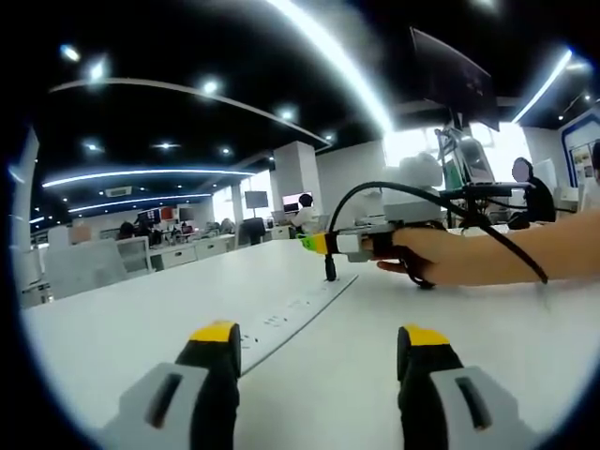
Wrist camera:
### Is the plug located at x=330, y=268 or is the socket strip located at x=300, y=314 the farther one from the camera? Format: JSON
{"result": "plug"}

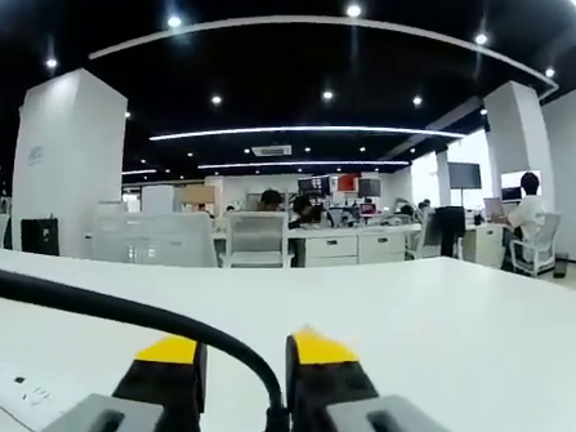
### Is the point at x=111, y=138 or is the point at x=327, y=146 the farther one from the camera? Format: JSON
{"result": "point at x=327, y=146"}

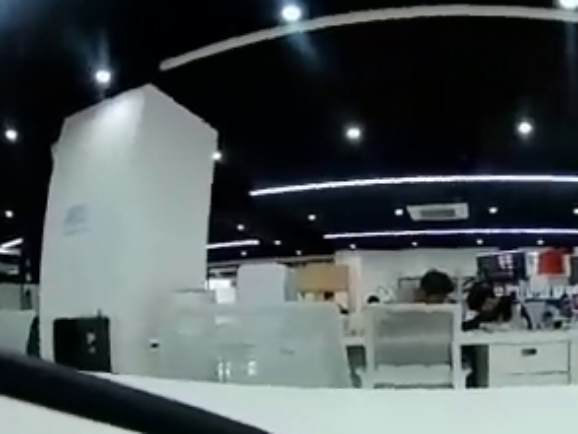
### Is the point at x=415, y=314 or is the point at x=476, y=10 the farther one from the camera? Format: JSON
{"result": "point at x=476, y=10"}

